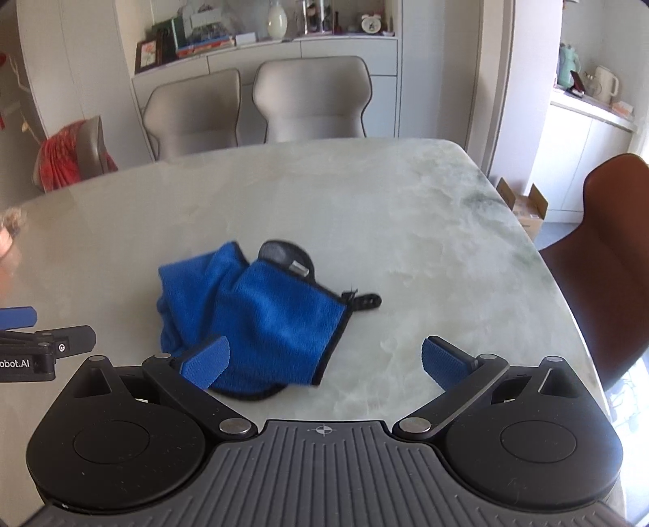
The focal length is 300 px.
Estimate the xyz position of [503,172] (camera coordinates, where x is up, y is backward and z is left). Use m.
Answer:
(0.453, -1.186, -0.827)

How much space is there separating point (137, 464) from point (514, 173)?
61.11 inches

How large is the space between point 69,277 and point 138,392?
0.504m

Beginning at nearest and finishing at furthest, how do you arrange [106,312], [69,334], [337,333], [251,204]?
[69,334] → [337,333] → [106,312] → [251,204]

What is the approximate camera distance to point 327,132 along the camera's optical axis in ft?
3.579

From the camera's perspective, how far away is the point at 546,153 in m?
1.222

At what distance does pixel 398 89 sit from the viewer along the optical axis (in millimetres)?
1157

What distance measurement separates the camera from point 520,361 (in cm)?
26.5

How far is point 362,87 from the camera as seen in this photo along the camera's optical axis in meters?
0.976

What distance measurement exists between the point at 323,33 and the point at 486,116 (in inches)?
32.27

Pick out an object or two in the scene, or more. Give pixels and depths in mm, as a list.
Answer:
- blue towel (260, 320): 279 mm
- marble table (406, 227): 417 mm

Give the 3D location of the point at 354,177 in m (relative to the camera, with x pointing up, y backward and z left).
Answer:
(0.164, -0.518, -0.051)

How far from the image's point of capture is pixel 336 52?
1036 millimetres

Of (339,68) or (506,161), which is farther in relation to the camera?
(506,161)

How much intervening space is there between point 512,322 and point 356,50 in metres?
1.226

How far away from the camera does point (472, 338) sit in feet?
0.953

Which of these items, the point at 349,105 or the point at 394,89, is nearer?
the point at 349,105

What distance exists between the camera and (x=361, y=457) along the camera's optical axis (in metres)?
0.049
